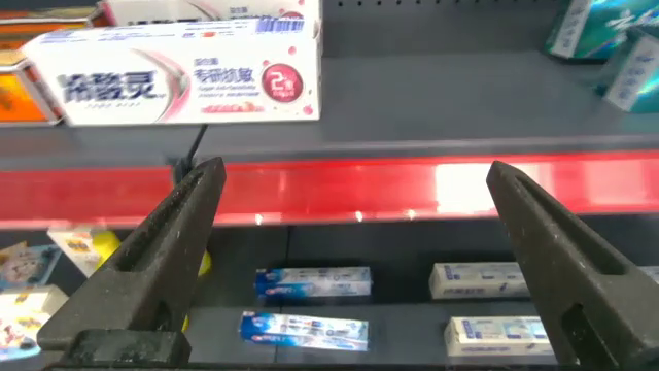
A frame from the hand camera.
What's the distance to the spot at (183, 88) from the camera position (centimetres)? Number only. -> 23.3
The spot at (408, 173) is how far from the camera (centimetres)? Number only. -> 22.0
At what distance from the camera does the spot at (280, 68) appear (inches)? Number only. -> 8.8
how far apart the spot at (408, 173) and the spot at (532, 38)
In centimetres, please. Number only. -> 26.6
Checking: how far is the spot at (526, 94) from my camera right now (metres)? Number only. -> 0.271
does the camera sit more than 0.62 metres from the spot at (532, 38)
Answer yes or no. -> No
